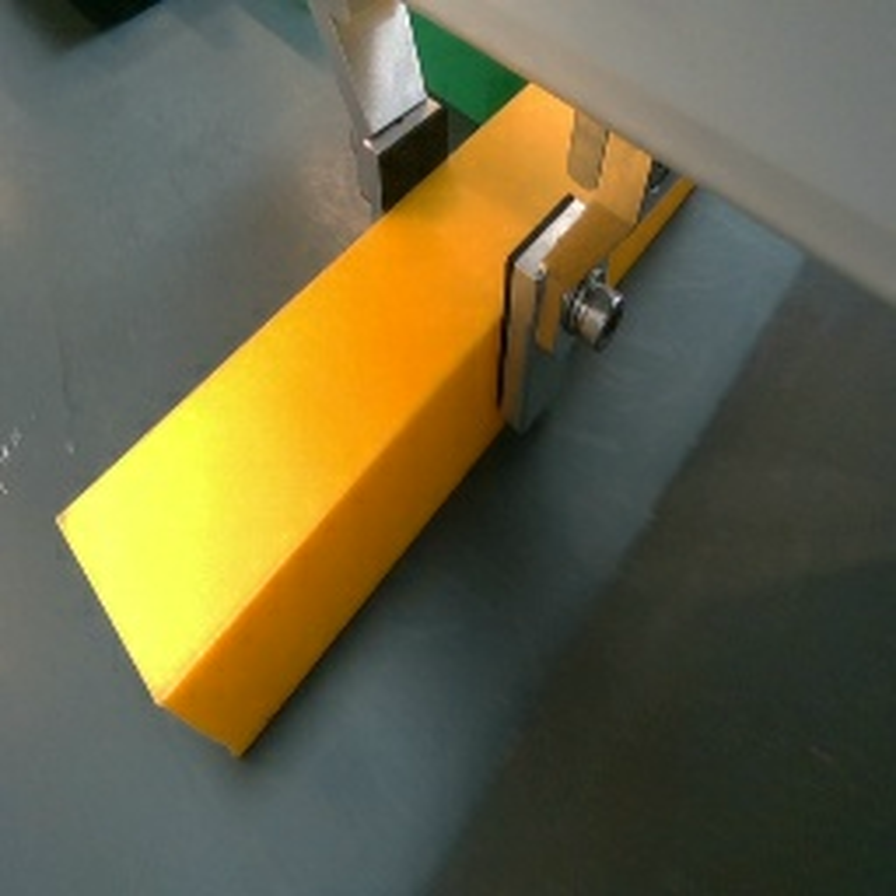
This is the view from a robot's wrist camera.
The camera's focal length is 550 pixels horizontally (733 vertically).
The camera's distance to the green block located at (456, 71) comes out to 20 cm.
